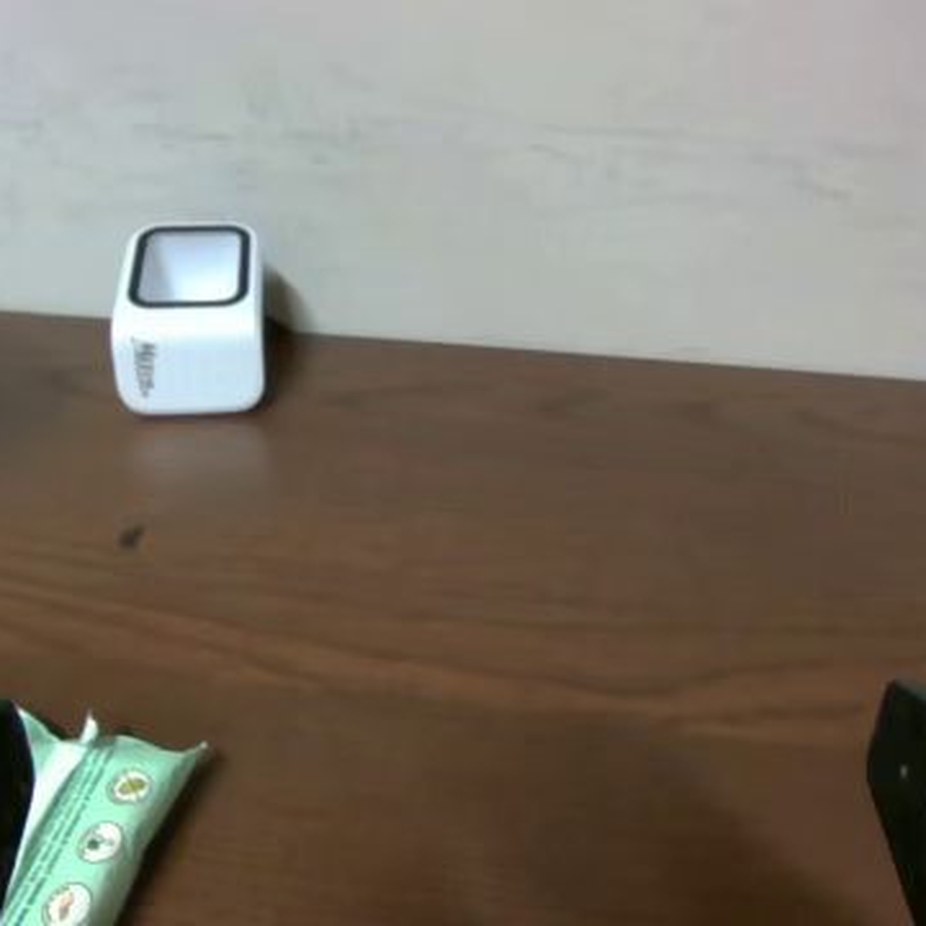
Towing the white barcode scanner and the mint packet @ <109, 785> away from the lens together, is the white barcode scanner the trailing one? No.
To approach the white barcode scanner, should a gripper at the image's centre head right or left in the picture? Left.
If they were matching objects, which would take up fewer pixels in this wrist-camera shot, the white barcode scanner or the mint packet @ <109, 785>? The white barcode scanner.
